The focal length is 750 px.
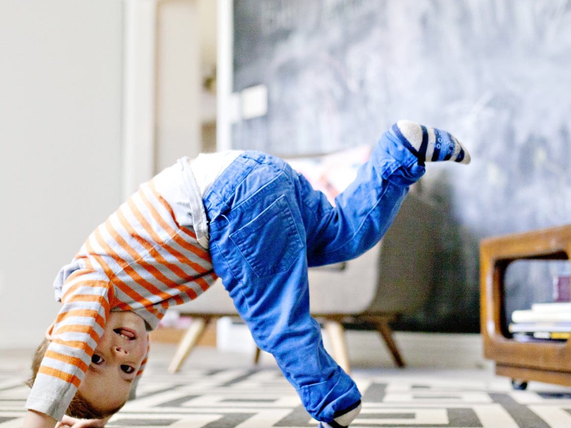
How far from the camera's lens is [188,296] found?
116 cm

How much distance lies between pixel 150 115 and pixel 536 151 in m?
2.71

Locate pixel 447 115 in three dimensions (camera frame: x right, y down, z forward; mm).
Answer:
(553, -339, 2593)

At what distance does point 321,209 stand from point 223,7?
2.74m

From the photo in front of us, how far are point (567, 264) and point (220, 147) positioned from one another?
6.49 feet

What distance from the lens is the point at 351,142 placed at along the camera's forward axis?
9.70ft

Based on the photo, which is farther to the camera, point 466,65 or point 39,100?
point 39,100

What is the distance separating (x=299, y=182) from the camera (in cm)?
117

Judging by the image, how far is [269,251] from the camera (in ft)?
3.47

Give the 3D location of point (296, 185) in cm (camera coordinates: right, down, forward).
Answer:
(2, -4, 115)

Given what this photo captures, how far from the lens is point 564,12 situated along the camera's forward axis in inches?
88.8

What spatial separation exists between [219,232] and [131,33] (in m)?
3.67

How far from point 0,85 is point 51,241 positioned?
90 centimetres

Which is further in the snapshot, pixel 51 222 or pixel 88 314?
pixel 51 222

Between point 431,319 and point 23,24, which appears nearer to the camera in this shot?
point 431,319

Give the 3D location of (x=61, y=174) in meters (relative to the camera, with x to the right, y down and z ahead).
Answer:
(-1.27, -0.22, 4.27)

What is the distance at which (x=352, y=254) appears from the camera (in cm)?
121

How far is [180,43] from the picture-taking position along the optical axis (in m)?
4.62

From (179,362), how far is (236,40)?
1.86 metres

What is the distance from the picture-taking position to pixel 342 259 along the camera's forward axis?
1221 millimetres

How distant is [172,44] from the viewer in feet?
15.1

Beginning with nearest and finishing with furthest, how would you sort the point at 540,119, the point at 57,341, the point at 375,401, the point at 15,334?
1. the point at 57,341
2. the point at 375,401
3. the point at 540,119
4. the point at 15,334

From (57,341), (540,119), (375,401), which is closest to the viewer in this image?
(57,341)
